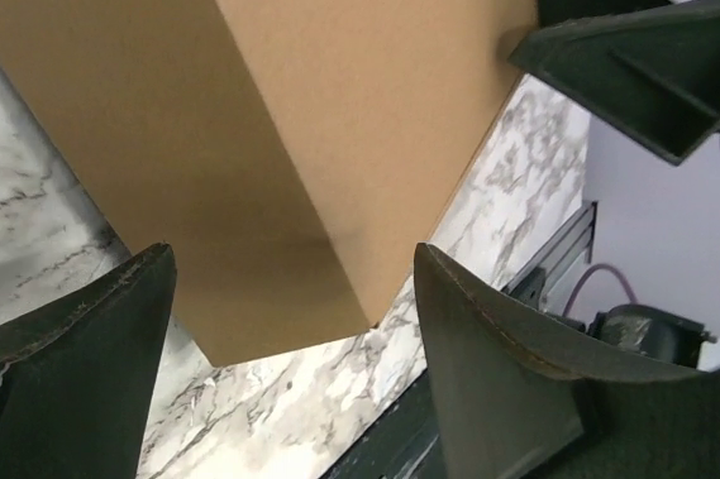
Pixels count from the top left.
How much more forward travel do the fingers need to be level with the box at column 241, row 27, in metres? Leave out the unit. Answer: 0.016
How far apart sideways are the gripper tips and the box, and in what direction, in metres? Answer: 0.009 left
